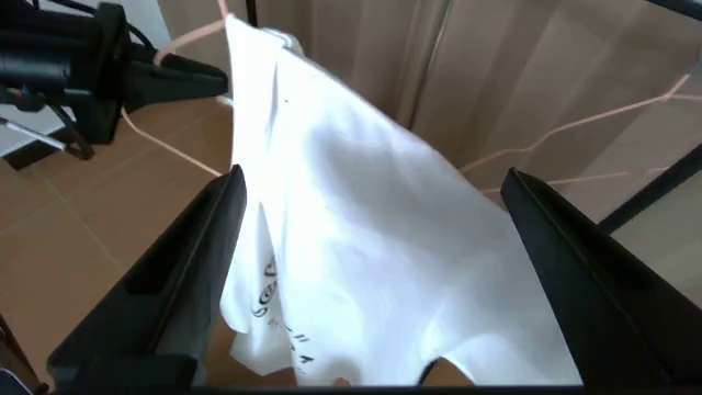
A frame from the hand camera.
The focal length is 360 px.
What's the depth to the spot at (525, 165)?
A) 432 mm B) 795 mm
B
